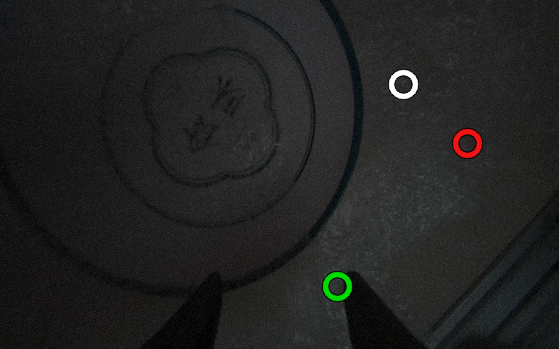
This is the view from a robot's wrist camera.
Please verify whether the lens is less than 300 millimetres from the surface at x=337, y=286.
yep
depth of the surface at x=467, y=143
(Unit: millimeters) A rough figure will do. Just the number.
147
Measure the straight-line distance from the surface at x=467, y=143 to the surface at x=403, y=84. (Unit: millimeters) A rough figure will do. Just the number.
67
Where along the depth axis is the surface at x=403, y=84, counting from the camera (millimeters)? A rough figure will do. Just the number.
137
